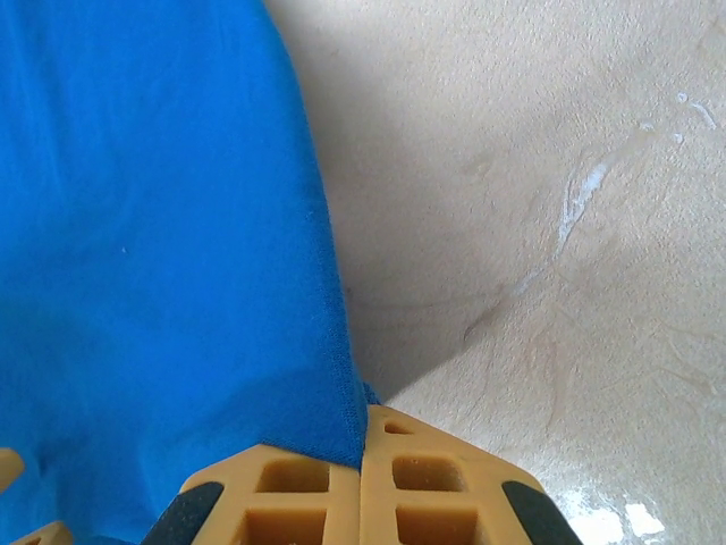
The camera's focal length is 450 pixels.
Input: how far past point <405, 368> is point <87, 519>, depth-wise
Output: Roughly 0.051 m
Input: how far past point <626, 87> is point <44, 395>, depth-wise
Output: Roughly 0.099 m
Input: please estimate depth for point <538, 471>
Output: Roughly 0.129 m
Input: What's the depth of point <480, 212> in this frame?
Output: Roughly 0.139 m
Input: What distance separates point <683, 59> from the camera?
Output: Roughly 0.113 m
